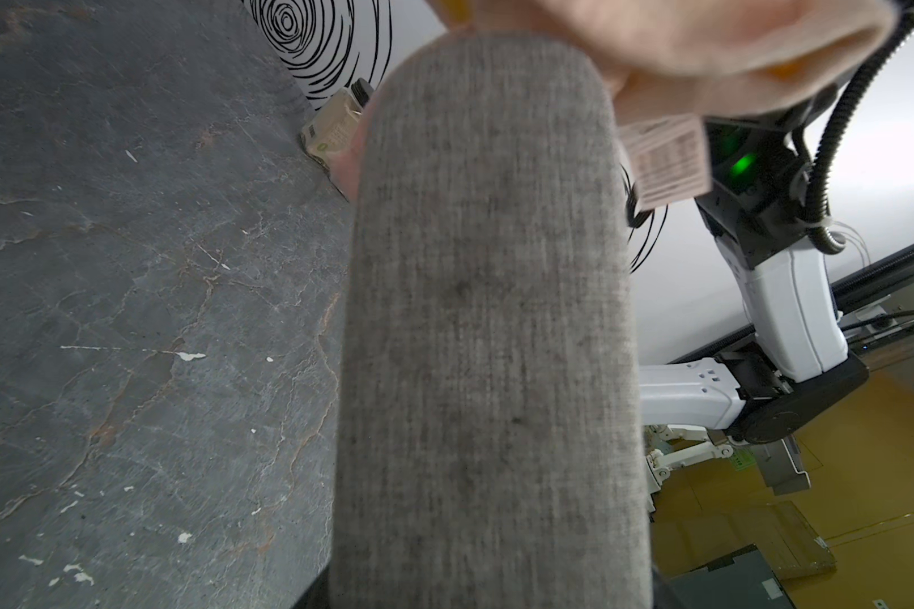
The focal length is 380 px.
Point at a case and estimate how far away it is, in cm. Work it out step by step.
Pixel: (491, 344)
Endpoints: (342, 352), (634, 352)
Size in pixels = 634 − 342 = 292 px
Real size ≈ 5.2 cm
Depth = focal length × real size ÷ size in pixels = 380 × 5.2 ÷ 292 = 6.8 cm
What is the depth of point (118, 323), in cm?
22.0
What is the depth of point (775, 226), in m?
0.292
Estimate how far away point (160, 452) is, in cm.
20.9
